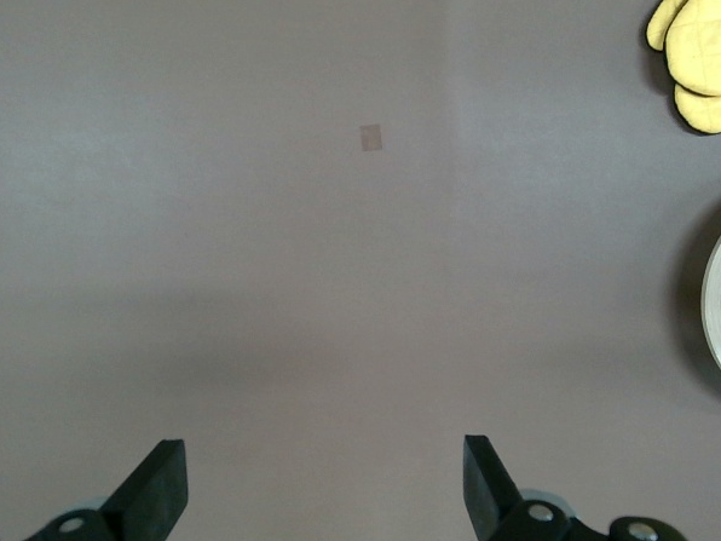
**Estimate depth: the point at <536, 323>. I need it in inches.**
About 22.7 in from the camera.

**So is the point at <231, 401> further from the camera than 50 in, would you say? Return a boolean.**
False

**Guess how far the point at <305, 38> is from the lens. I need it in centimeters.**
Its depth is about 54.1 cm.

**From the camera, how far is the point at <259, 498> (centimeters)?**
About 60.7 cm.

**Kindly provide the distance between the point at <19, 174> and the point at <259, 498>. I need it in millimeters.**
Just about 504 mm.

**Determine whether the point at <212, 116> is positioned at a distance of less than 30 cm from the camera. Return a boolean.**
False

